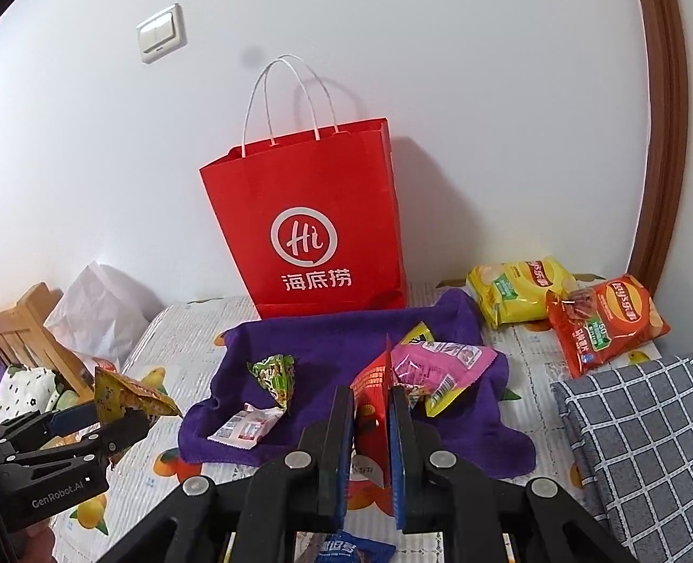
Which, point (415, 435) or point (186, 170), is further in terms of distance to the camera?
point (186, 170)

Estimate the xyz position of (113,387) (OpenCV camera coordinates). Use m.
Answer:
(-0.149, 0.062, 0.163)

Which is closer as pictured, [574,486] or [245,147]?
[574,486]

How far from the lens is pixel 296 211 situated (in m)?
0.388

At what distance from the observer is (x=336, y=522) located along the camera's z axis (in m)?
0.061

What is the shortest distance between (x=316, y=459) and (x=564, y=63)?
0.556 m

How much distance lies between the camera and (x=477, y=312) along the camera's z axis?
44.5cm

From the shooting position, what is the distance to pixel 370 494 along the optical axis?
10.66 inches

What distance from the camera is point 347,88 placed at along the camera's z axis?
1.347 ft

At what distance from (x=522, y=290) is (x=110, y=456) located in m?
0.485

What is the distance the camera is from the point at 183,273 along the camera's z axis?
0.621 m

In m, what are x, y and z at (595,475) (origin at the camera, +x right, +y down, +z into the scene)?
(0.232, 0.178, 0.203)

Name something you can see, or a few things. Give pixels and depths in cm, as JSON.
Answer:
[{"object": "purple towel", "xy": [331, 354], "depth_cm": 44.1}, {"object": "flat red packet", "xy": [371, 380], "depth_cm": 11.7}]

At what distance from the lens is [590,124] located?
37.0cm

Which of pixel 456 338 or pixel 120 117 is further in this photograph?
pixel 120 117

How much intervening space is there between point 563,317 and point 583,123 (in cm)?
31.2

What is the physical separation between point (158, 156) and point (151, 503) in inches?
21.10

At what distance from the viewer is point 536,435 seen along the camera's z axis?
282 mm
